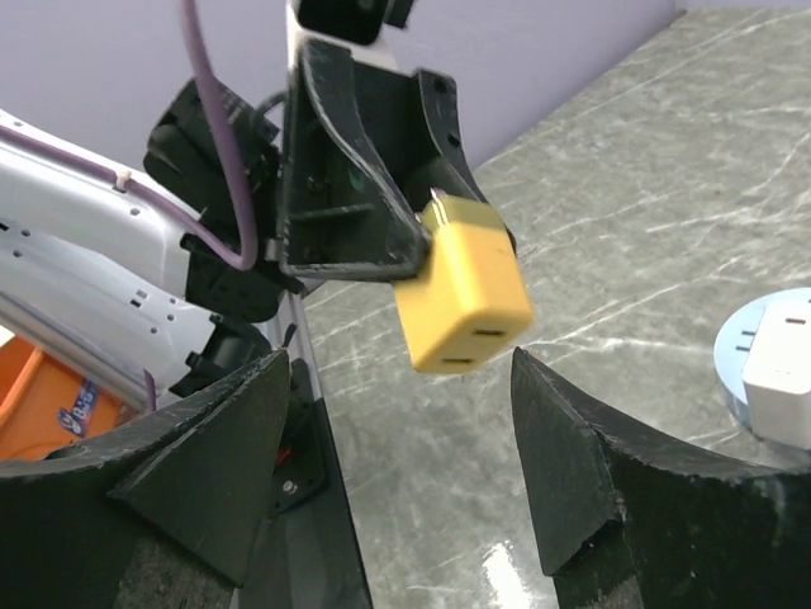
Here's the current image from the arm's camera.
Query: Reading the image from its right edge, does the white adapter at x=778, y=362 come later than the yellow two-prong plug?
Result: No
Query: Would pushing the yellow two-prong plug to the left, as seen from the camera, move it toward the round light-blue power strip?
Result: No
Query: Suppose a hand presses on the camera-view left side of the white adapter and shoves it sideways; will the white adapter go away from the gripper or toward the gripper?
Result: Away from the gripper
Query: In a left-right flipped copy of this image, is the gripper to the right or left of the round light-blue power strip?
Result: Right
